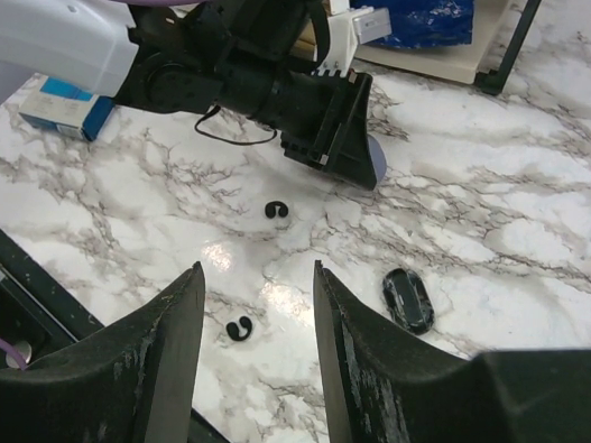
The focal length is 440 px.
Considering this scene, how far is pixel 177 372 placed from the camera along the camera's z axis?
11.0 centimetres

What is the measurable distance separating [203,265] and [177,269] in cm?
3.0

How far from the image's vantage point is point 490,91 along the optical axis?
528 millimetres

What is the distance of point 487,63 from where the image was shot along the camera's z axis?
54.2 cm

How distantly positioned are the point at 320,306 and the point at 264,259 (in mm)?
351

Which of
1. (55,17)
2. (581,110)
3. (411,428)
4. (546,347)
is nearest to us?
(411,428)

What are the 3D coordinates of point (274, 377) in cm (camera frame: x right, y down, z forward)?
(-2.1, 15.2, 42.7)

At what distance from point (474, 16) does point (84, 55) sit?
0.469m

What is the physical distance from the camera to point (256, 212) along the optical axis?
1.667 ft

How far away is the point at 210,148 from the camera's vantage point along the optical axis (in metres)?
0.556

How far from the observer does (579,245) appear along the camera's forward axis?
445 mm

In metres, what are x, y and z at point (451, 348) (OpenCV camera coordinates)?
(0.146, 0.119, 0.419)

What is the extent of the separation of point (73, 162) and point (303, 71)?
36.2cm

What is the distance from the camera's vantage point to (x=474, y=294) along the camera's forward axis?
0.437 m

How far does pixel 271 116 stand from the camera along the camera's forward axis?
0.393 meters

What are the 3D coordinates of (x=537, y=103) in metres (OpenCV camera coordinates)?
(0.282, -0.137, 0.522)

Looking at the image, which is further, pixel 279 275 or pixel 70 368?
pixel 279 275

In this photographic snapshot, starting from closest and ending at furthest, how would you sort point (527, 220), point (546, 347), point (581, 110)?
point (546, 347) → point (527, 220) → point (581, 110)

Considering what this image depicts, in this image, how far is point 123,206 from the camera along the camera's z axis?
536 mm

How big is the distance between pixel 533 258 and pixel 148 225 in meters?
0.420

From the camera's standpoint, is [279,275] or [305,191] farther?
[305,191]

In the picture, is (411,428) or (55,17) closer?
(411,428)

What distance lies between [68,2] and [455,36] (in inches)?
15.13
